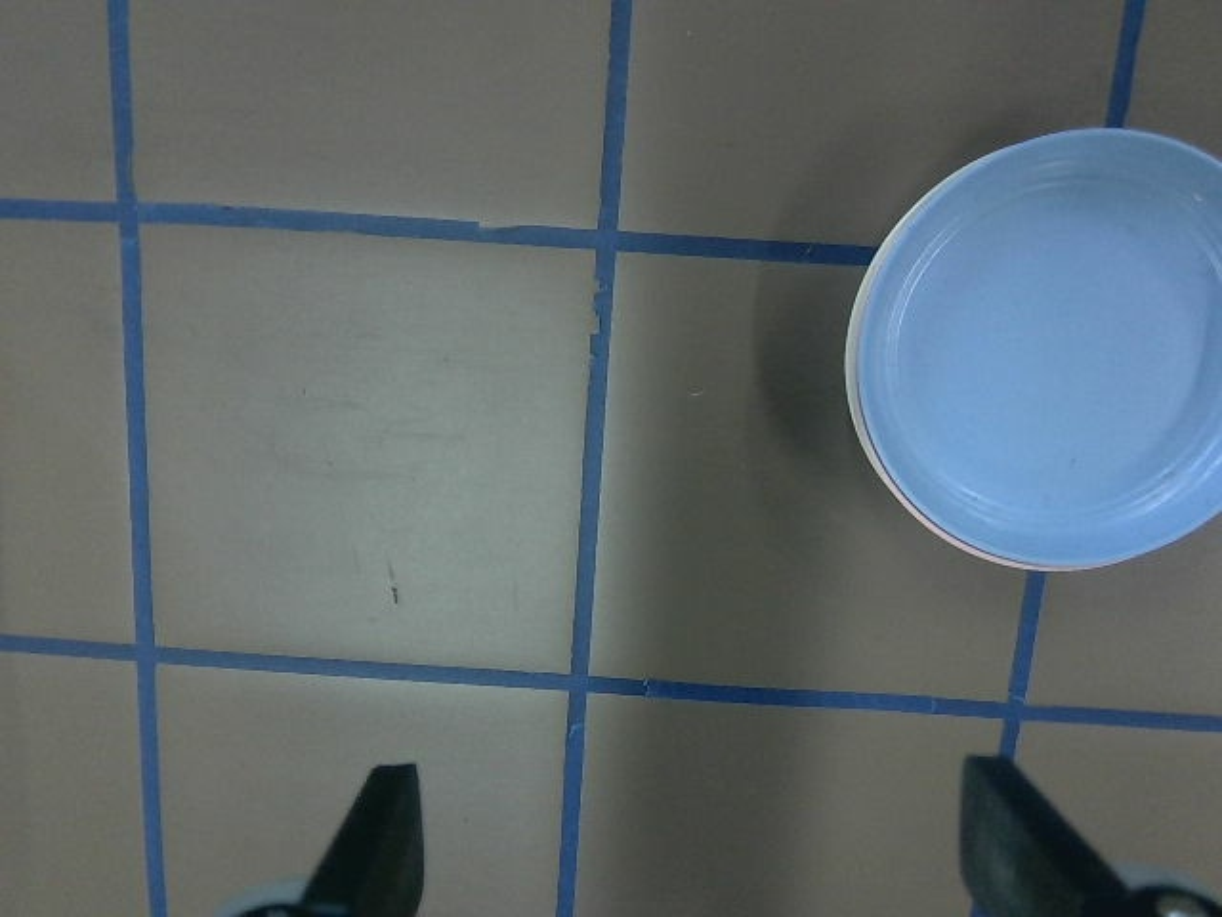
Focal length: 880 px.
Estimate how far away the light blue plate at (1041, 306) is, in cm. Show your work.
Real size ≈ 20.4 cm
Edge pixels: (1038, 138), (1038, 566)
Apparent size = 566 − 138 = 428 px
Distance from the camera = focal length × real size ÷ apparent size = 880 × 20.4 ÷ 428 = 41.9 cm
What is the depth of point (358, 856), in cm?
11.7
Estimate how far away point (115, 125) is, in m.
0.439
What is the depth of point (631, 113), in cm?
43.1
